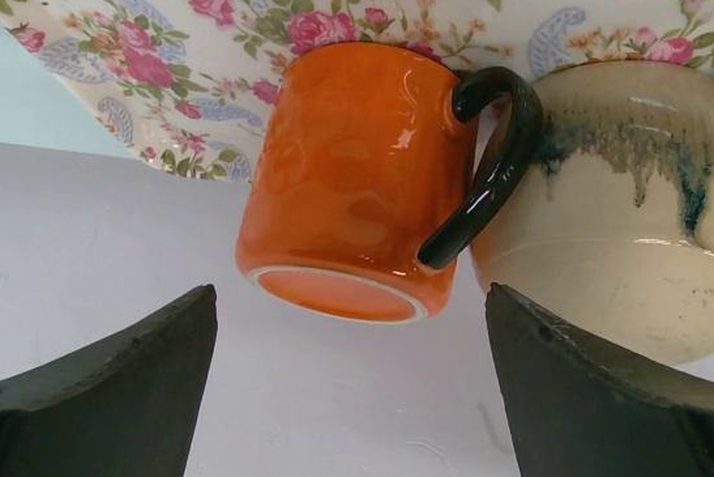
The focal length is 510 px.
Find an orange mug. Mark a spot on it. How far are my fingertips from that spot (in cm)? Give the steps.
Where the fingertips would meet: at (351, 289), depth ~ 14.9 cm
Orange mug: at (360, 217), depth ~ 16.7 cm
Ahead = object depth - fingertip depth = 16.7 - 14.9 = 1.8 cm
Right of the fingertips ~ 0.3 cm
Down from the fingertips ~ -2.1 cm
Straight-line distance = sqrt(ahead**2 + right**2 + down**2) = sqrt(1.8**2 + 0.3**2 + (-2.1)**2) = 2.8 cm
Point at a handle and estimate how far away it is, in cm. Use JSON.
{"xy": [503, 166], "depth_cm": 16.0}
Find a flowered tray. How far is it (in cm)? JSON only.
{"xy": [172, 18], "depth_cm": 19.8}
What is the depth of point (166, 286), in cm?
36.6
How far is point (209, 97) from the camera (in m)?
0.242
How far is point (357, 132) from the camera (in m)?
0.175
